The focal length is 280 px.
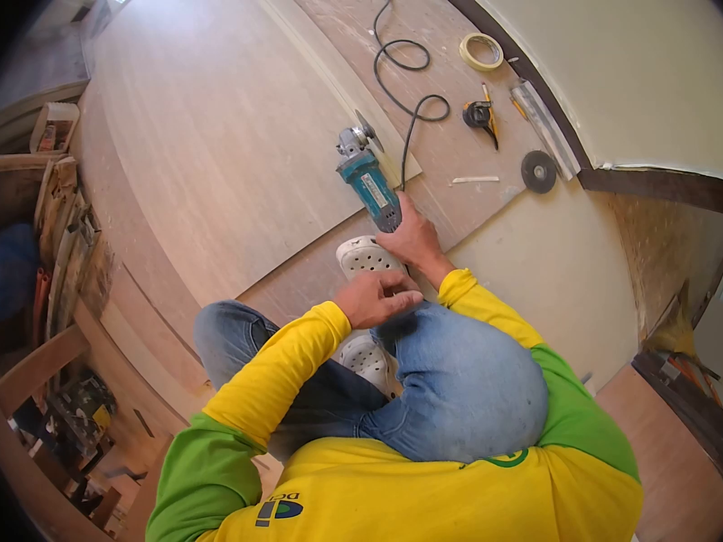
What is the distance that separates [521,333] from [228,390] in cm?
39.6

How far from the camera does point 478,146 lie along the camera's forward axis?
518 mm

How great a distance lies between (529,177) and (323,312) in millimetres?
524

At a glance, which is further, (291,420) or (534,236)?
(534,236)

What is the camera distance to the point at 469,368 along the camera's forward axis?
0.20 meters

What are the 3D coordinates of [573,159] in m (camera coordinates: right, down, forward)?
(0.500, -0.272, 0.488)

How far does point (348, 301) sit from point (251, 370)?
160 mm

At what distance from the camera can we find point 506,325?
1.146ft

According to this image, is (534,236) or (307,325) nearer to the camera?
(307,325)

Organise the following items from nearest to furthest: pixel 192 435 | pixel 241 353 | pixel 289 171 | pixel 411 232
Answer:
pixel 192 435 → pixel 241 353 → pixel 411 232 → pixel 289 171

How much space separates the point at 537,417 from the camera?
0.530ft

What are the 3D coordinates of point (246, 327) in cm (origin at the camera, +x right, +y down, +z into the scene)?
(-18.0, 8.8, 40.6)

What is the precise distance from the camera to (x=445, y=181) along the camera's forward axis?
0.54 m

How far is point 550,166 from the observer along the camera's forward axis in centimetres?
51.6

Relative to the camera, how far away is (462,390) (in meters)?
0.18

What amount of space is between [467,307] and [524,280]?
0.35 m

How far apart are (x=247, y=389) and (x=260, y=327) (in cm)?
13.3

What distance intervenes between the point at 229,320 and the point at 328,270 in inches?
9.98

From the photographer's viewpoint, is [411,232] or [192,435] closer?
[192,435]

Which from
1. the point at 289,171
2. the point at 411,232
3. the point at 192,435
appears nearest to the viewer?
the point at 192,435

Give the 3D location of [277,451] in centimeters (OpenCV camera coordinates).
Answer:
(-15.3, 31.1, 39.8)

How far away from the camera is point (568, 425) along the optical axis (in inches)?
6.24

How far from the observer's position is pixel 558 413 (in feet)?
0.58
